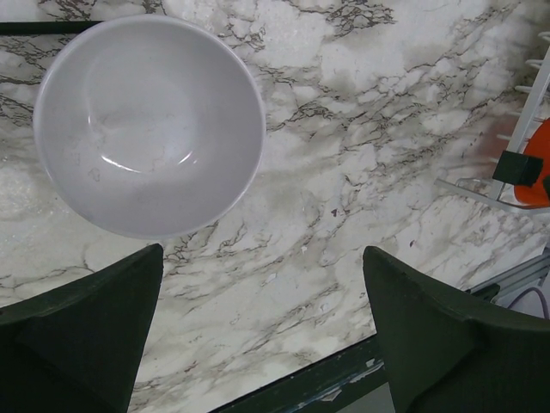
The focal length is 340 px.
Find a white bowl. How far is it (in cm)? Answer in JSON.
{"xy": [149, 124], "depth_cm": 20.5}
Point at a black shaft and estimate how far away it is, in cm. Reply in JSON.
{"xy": [40, 29], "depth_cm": 16.4}
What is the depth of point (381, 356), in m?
0.506
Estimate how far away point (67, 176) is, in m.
0.162
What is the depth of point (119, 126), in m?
0.197
